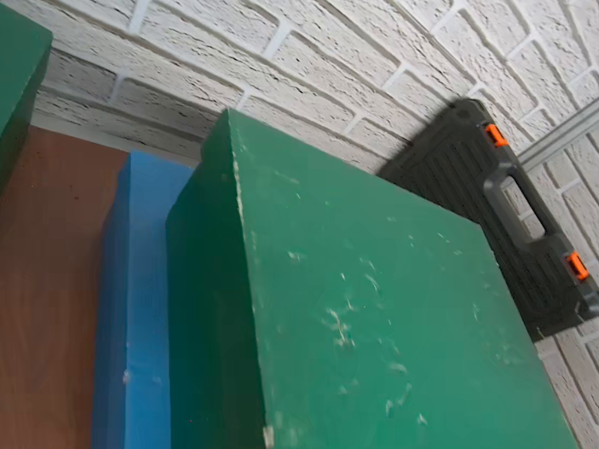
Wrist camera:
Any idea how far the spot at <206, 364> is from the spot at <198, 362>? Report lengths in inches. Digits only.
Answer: 0.4
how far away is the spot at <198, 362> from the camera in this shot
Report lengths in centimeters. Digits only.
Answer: 22.0
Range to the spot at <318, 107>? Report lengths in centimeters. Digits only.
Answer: 54.8
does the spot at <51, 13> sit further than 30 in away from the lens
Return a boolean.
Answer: False
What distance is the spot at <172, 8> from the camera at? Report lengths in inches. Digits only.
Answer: 15.9
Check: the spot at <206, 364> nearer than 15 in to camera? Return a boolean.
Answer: True
